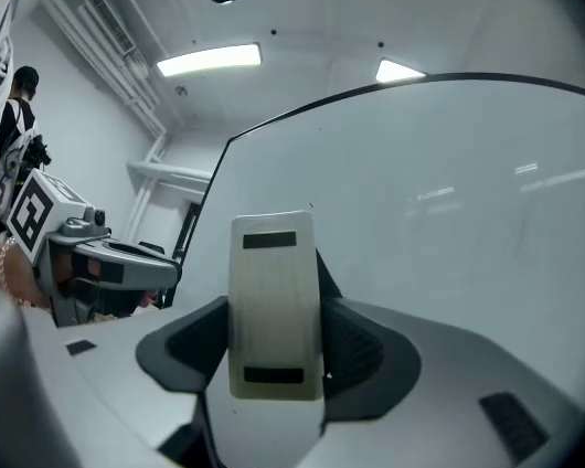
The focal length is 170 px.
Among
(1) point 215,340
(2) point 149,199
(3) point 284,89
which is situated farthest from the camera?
(2) point 149,199

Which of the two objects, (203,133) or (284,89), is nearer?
(284,89)

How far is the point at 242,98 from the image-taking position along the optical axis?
1765 millimetres

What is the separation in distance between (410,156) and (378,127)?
0.08 m

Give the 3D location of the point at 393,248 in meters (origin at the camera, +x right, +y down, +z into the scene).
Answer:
(0.117, 0.019, 0.182)

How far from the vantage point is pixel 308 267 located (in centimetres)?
9.0

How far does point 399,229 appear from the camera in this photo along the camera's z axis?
0.603 ft

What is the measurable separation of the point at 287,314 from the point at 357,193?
0.642 feet

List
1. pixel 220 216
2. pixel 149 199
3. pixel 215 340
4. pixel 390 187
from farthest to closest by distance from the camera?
pixel 149 199, pixel 220 216, pixel 390 187, pixel 215 340

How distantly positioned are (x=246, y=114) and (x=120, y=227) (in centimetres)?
279.1

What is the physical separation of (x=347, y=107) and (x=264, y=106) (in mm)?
2198

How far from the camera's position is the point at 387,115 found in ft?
0.74

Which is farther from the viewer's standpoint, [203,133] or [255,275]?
[203,133]

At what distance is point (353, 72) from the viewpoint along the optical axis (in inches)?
46.90

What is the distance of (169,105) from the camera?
5.605 feet

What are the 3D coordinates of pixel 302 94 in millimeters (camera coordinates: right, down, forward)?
(161, -1620, 1583)

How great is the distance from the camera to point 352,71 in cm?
118.3

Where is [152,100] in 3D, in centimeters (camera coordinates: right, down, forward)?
(-196.3, -188.5, 146.5)

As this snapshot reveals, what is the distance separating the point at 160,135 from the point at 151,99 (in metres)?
0.58

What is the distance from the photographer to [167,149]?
218.5 centimetres

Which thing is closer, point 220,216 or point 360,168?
point 360,168

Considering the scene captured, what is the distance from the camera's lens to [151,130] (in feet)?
5.90

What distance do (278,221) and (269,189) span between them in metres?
0.25
